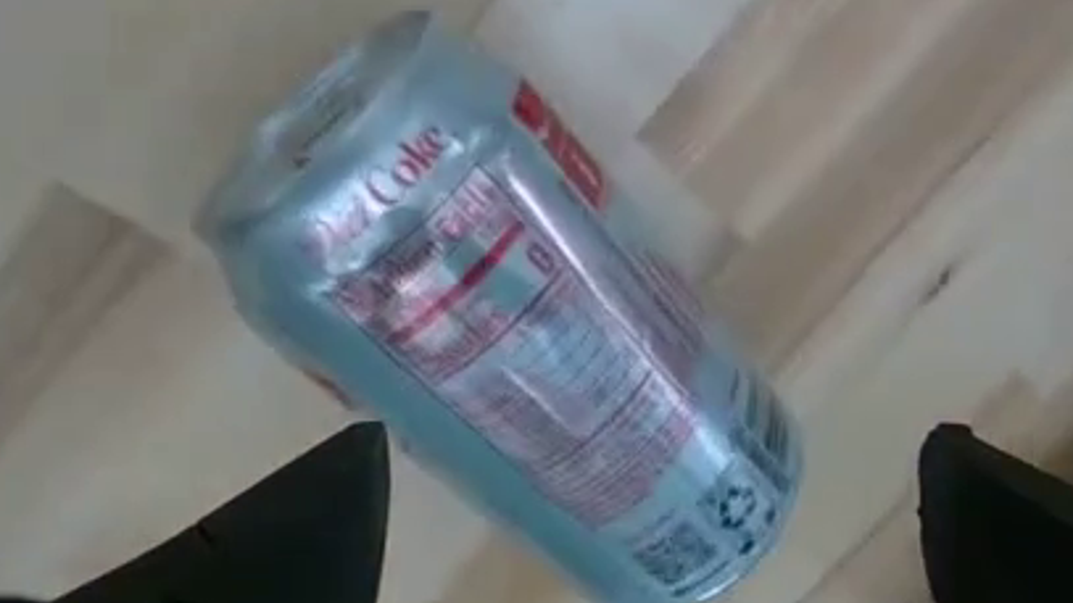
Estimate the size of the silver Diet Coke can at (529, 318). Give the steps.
True size: about 12.7 cm
Endpoints: (274, 113), (782, 520)
Apparent size = sqrt((782 - 274)^2 + (520 - 113)^2) = 651 px
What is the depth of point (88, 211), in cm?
17.3
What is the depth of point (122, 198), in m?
0.17
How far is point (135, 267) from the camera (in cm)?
18.1
